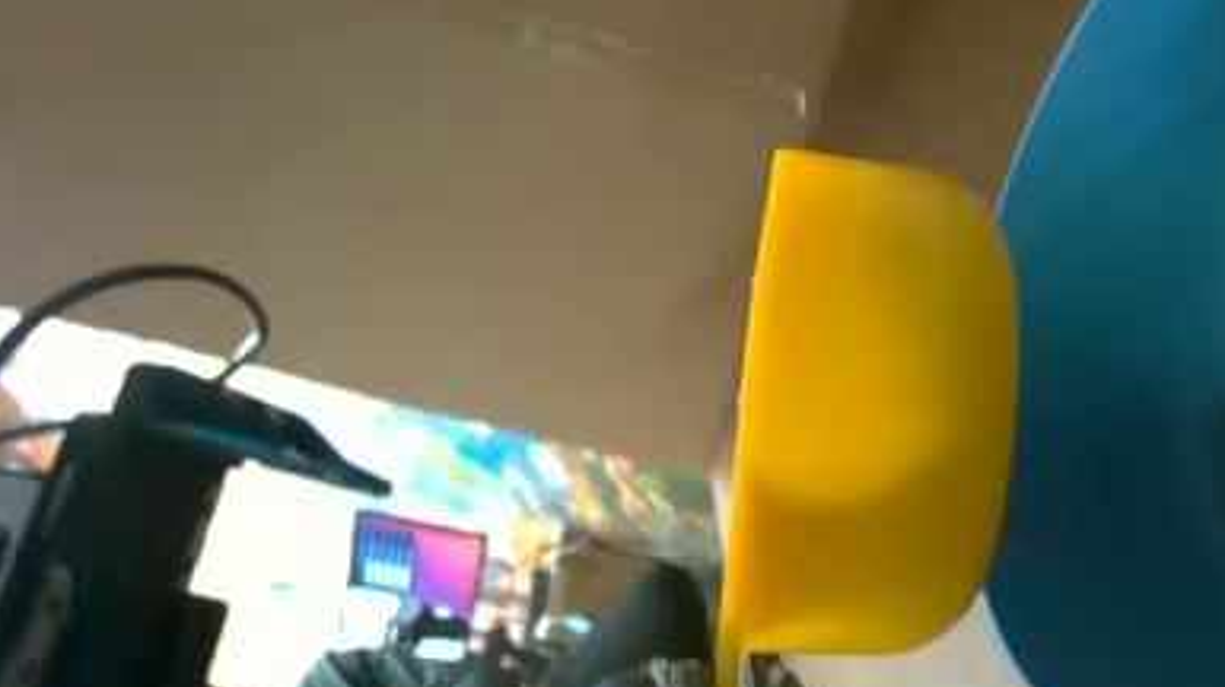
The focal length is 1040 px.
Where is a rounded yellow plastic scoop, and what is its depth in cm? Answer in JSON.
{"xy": [876, 383], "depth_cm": 10.2}
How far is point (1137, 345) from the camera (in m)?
0.26
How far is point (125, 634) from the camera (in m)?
0.32
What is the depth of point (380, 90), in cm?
92.9
